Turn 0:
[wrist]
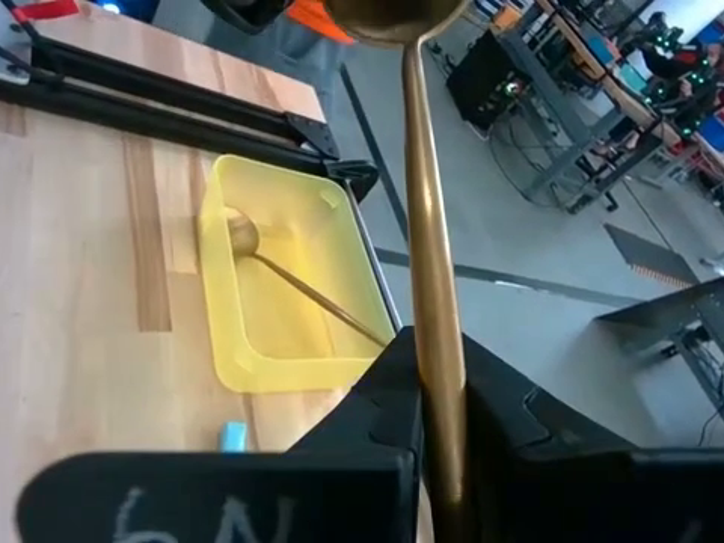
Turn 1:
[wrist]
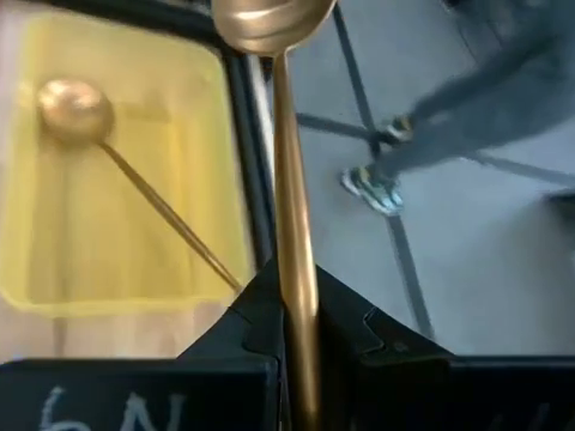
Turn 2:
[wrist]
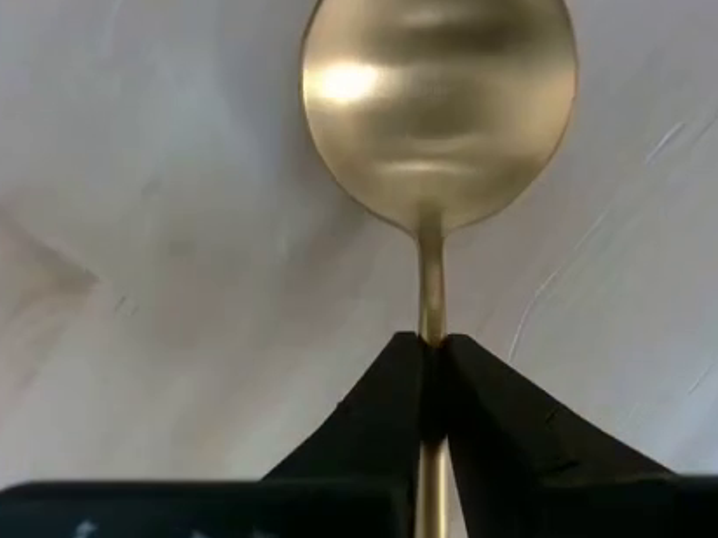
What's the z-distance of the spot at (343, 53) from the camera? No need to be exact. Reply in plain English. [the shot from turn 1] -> It's 7 feet away.
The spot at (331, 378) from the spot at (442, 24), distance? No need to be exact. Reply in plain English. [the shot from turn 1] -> About 10 feet, straight-line.
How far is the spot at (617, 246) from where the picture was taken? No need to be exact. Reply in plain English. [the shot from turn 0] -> Roughly 12 feet.
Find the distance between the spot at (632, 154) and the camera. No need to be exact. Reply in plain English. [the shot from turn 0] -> The depth is 10 feet.
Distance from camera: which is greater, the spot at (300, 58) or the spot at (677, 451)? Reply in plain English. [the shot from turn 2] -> Looks like the spot at (677, 451).
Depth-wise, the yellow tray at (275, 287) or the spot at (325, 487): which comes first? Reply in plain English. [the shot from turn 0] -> The spot at (325, 487) is in front.
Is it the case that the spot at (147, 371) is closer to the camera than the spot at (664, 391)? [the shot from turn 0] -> yes
